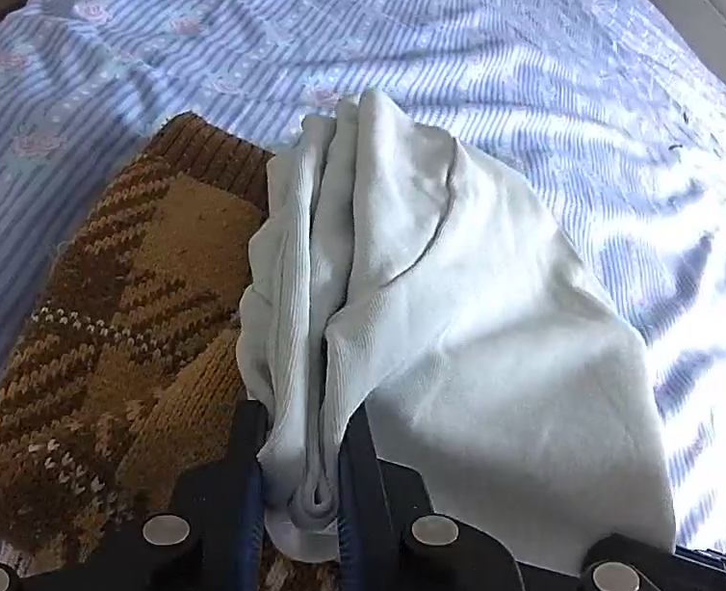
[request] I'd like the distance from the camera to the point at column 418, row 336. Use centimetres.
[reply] About 14.2 cm.
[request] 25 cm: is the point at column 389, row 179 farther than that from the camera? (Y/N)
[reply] N
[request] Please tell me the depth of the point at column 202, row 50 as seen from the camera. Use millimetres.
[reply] Around 337 mm.
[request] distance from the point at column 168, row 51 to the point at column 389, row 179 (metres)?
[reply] I get 0.229 m.
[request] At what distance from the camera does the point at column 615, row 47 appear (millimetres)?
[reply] Estimated at 1030 mm.
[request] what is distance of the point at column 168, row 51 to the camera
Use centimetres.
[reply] Looks like 32.2 cm.
